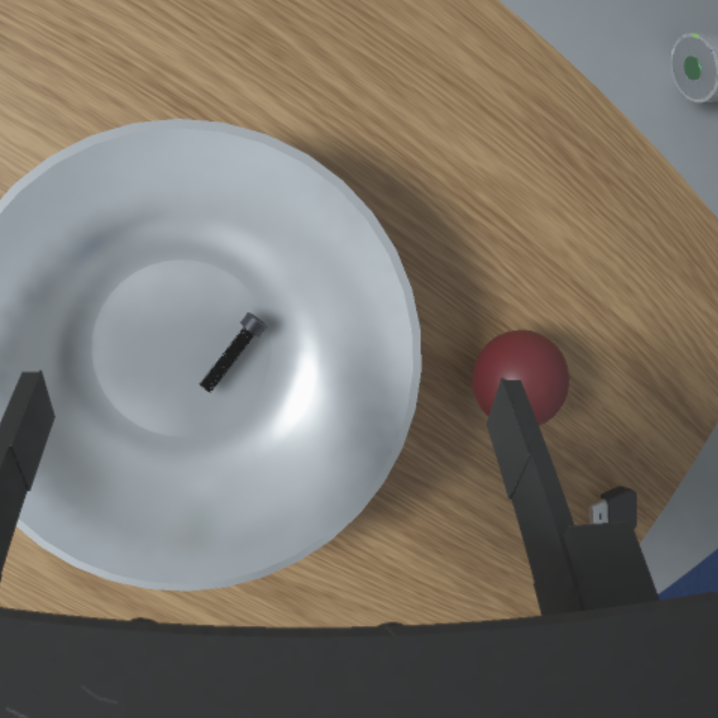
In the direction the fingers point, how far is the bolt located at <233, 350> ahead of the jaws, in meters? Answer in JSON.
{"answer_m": 0.074}
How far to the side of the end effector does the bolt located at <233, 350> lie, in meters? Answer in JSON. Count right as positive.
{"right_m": -0.014}
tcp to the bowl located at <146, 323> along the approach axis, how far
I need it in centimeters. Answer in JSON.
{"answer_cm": 8.1}
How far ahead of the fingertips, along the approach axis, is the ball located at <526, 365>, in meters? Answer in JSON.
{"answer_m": 0.063}
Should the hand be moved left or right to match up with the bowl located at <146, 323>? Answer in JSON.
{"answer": "left"}
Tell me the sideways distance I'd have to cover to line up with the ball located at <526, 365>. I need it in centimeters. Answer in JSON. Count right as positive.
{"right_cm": 9.4}
